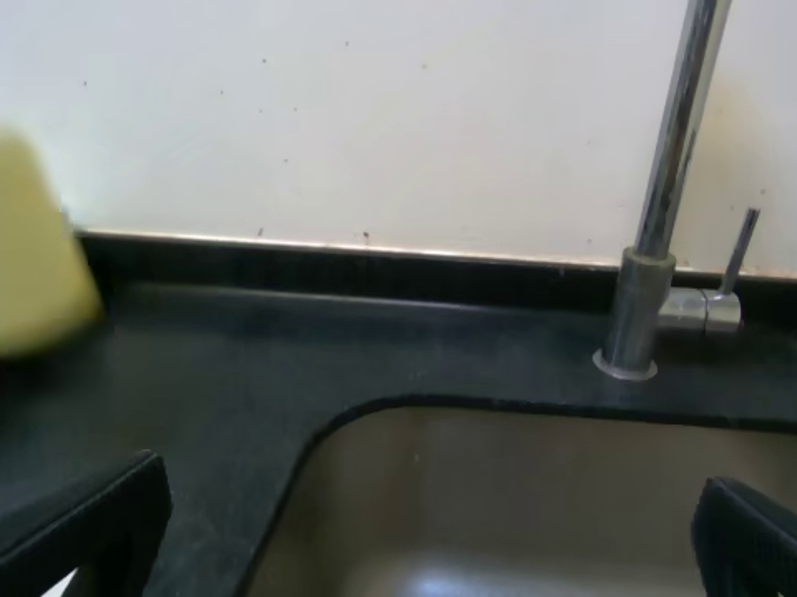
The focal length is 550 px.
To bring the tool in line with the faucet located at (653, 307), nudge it right.
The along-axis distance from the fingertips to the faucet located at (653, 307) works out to 29 cm.
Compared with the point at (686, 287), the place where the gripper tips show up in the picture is lower.
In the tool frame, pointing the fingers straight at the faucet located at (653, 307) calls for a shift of 16 cm right and 12 cm down.
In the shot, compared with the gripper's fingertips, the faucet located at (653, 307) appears higher.
